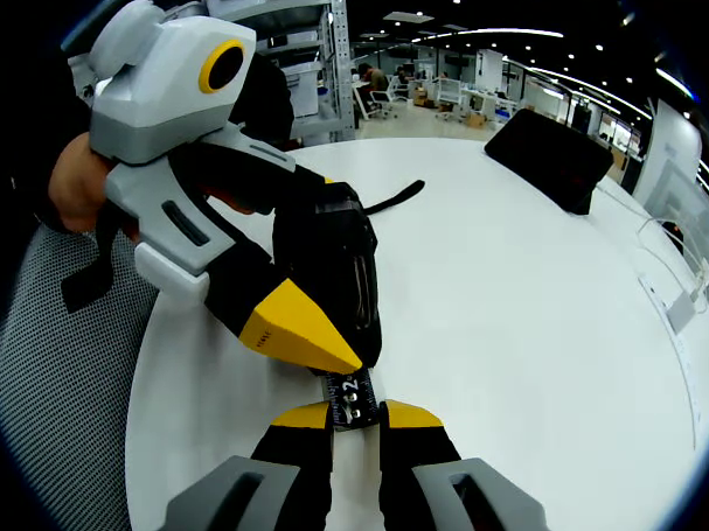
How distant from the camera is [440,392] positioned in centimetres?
12.1

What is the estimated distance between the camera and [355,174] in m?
0.314

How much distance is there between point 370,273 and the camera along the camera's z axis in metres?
0.111

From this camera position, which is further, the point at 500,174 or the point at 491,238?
the point at 500,174

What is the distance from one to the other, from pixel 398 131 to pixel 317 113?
2.059 metres

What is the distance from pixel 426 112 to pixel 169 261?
4423mm

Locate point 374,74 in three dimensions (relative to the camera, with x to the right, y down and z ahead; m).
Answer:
(0.317, -3.218, 3.221)

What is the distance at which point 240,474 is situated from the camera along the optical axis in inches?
1.65

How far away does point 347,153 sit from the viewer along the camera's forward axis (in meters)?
0.380

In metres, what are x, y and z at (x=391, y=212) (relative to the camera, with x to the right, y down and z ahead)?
(0.037, -0.053, 0.242)

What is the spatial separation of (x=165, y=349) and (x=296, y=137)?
0.973 metres

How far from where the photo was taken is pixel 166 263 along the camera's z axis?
0.065 m

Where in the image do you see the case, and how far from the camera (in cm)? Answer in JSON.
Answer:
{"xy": [339, 265], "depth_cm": 10.6}

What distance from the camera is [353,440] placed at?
0.107 meters

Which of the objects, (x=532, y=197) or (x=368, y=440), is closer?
(x=368, y=440)

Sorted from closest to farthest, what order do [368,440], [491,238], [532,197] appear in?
[368,440] < [491,238] < [532,197]

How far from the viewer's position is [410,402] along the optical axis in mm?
119

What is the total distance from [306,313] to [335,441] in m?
0.077
